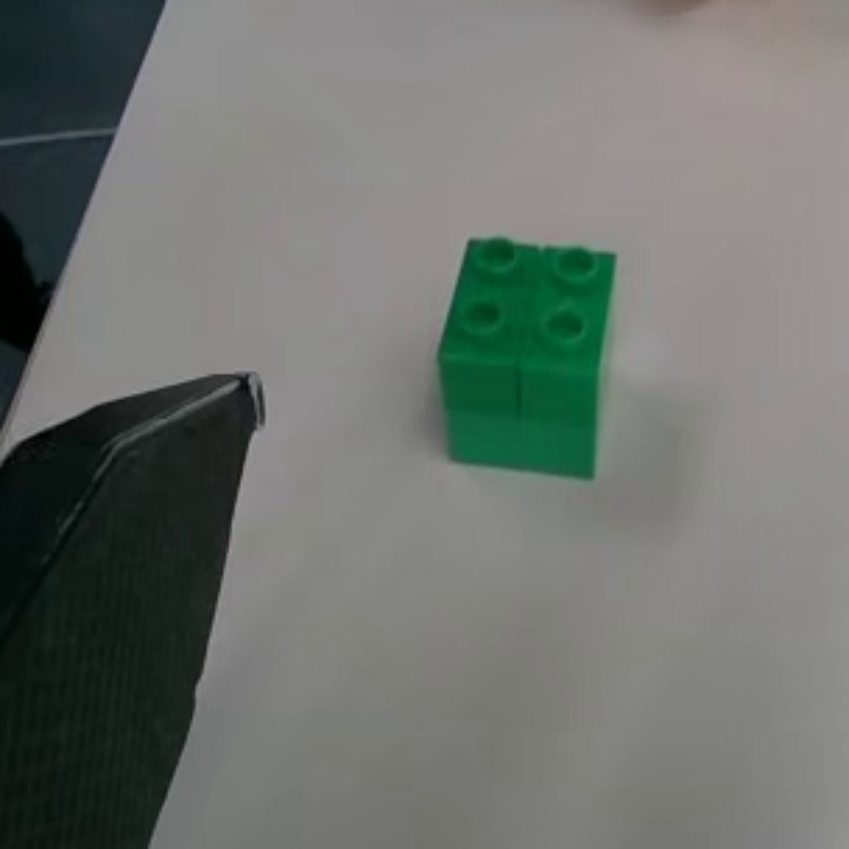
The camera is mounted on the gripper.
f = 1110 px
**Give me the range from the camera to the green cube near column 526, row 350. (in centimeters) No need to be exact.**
19 cm.

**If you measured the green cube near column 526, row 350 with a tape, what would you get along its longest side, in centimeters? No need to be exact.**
4 cm.

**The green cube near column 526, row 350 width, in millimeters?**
29 mm.

